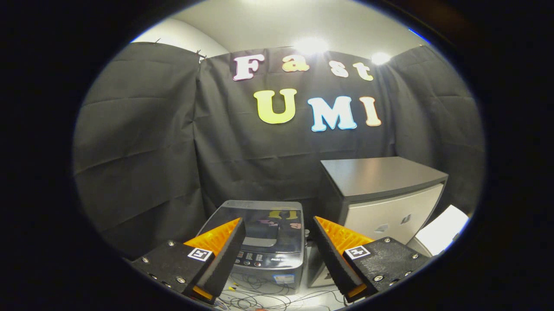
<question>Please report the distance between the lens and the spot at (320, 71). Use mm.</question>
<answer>About 633 mm.</answer>
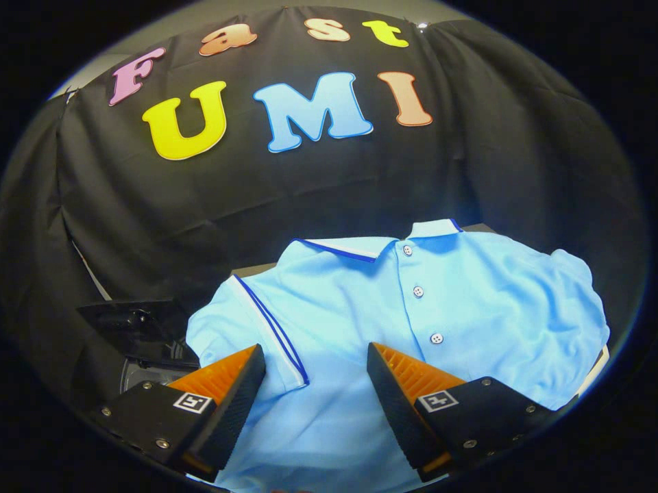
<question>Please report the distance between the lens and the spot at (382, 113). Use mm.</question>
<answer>About 663 mm.</answer>
